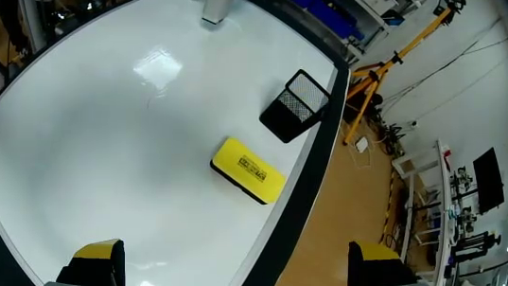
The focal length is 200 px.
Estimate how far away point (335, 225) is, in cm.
130.4
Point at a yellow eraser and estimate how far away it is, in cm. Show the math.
Location: (235, 162)
Edges: (219, 150), (279, 194)
Apparent size = sqrt((279 - 219)^2 + (194 - 150)^2) = 74 px
Physical size ≈ 10.9 cm
Depth = focal length * physical size / apparent size = 200 * 10.9 / 74 = 29.5 cm
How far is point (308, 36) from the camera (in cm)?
57.3
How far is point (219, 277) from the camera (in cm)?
23.9
